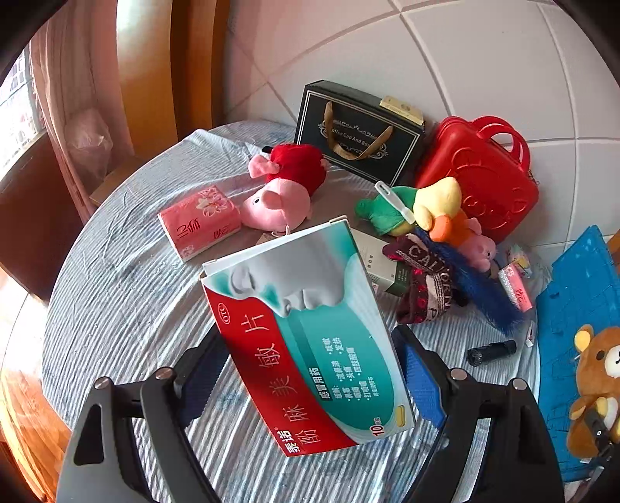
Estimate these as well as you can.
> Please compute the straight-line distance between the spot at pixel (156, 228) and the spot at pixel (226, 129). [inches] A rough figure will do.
I'd say 15 in.
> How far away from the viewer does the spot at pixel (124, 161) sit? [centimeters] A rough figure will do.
That's 71 cm.
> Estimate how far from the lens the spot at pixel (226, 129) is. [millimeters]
It's 570 mm away.
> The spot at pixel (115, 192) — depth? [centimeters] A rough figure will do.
Approximately 39 cm.
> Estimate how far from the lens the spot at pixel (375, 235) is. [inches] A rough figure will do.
I'd say 18 in.
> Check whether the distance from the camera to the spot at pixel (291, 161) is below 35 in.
Yes
